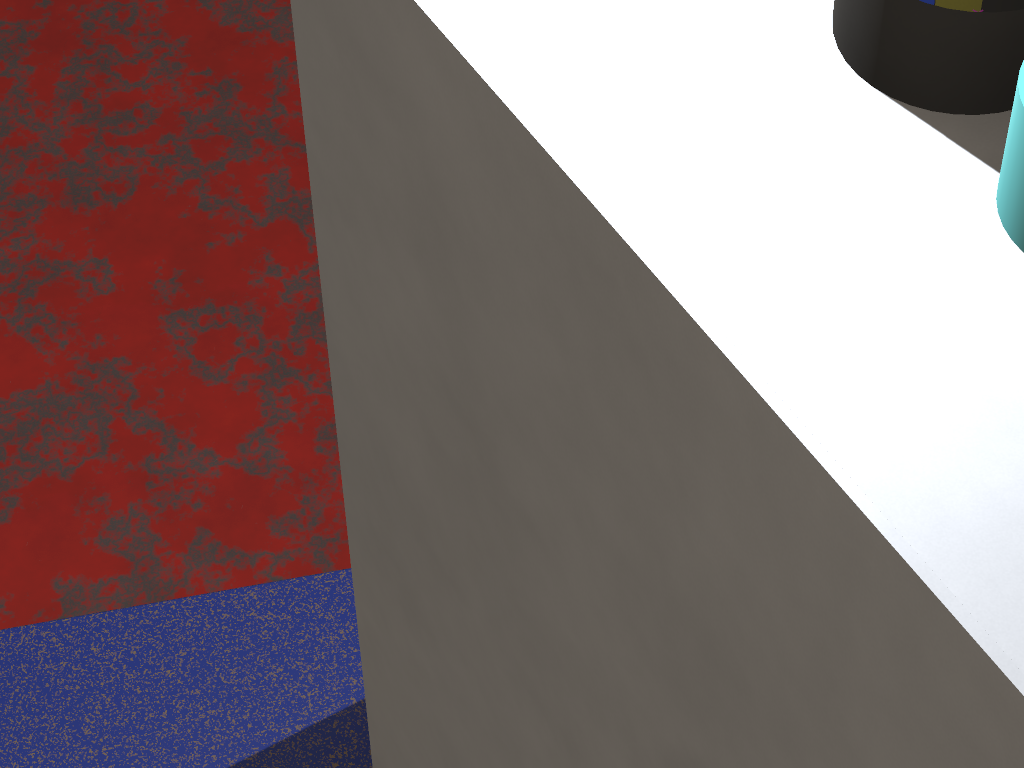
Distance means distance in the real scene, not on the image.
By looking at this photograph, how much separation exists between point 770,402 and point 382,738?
0.60 metres

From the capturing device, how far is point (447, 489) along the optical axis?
37.70 inches

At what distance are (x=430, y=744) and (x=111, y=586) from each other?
1.06 metres

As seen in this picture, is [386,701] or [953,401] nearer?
[953,401]

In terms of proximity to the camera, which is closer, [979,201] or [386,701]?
[979,201]

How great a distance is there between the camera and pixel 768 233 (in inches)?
27.89

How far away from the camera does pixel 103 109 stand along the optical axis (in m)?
2.54

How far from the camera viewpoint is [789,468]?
673 millimetres

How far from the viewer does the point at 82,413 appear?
2.28 m

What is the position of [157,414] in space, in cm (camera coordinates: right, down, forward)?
(-32.3, 2.8, 228.0)

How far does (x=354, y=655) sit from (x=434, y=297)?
1.612ft

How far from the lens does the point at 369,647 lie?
3.845ft

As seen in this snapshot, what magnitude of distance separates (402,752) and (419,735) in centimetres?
4.7

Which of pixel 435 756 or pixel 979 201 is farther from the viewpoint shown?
pixel 435 756

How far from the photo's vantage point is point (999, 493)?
0.65 metres

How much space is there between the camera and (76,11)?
2.64 meters

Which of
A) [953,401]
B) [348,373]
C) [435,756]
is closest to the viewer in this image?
[953,401]

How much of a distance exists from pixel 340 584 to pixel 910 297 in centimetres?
71.3

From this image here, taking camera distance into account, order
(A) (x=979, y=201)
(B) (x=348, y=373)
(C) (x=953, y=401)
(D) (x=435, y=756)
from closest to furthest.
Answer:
1. (C) (x=953, y=401)
2. (A) (x=979, y=201)
3. (B) (x=348, y=373)
4. (D) (x=435, y=756)

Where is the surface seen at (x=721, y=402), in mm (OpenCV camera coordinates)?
(58, 5, 695)

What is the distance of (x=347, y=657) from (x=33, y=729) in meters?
0.17

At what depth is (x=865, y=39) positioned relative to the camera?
73.8cm

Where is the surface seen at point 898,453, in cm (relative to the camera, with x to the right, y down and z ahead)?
(10.1, 1.8, 65.7)
